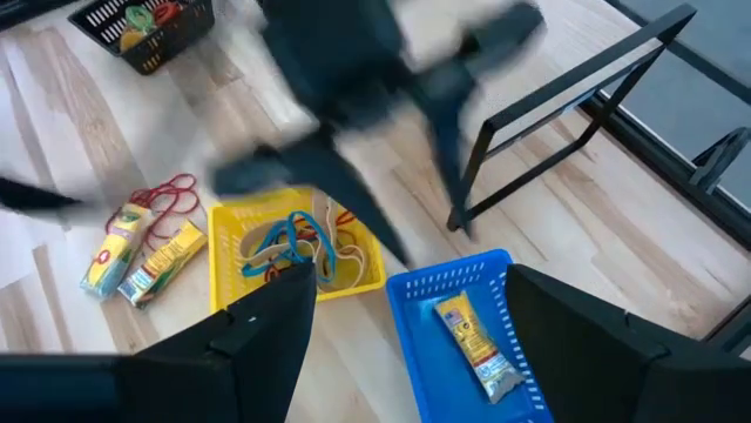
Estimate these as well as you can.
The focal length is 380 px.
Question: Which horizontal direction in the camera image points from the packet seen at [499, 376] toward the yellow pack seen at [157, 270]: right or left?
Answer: left

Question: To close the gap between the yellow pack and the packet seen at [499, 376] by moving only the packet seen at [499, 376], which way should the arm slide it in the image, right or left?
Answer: left

